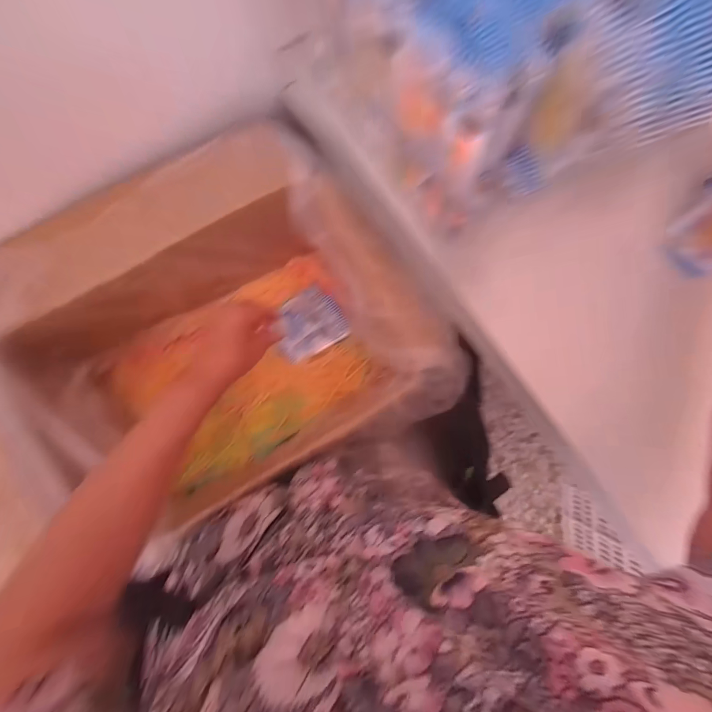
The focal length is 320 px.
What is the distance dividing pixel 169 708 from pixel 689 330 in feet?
1.87

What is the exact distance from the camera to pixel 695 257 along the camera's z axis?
0.37 metres

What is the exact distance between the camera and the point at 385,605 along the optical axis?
0.19 metres

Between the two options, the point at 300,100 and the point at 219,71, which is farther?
the point at 219,71

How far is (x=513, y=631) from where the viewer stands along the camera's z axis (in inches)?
6.91

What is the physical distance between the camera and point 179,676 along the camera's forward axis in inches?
7.24

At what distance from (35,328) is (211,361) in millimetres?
202

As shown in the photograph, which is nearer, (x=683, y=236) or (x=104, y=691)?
(x=104, y=691)

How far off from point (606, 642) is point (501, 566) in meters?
0.06

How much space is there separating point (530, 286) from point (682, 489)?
1.083 feet

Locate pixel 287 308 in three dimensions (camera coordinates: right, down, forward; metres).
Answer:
(-0.107, -0.075, 0.504)

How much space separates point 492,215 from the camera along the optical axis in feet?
1.68

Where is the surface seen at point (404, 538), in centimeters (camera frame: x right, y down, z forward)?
(3.6, 13.6, 23.8)

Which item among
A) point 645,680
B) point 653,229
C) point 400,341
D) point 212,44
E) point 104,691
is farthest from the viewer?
point 212,44

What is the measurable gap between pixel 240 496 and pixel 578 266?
1.778 feet

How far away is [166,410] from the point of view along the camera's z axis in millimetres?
262

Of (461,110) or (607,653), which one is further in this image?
(461,110)

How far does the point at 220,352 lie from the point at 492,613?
0.933ft

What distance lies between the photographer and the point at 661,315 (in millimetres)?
397

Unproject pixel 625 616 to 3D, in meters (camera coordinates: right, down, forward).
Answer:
(0.153, 0.148, 0.182)

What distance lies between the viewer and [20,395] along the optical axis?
0.32 metres

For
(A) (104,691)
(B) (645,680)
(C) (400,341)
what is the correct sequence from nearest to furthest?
1. (B) (645,680)
2. (A) (104,691)
3. (C) (400,341)

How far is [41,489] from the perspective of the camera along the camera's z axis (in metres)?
0.30
